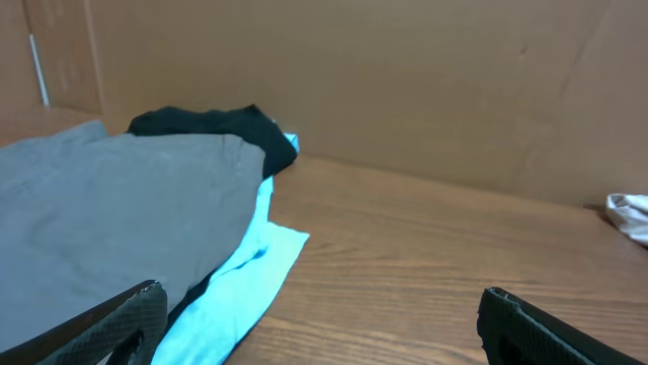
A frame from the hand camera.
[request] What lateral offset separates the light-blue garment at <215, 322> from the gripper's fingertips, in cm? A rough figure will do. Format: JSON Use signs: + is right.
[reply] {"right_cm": -9}
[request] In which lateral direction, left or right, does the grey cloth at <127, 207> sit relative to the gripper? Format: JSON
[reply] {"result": "left"}
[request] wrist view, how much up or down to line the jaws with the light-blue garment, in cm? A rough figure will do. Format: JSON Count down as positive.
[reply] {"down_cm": 14}
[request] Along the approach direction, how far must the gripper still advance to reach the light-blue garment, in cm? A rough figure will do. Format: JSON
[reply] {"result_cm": 11}
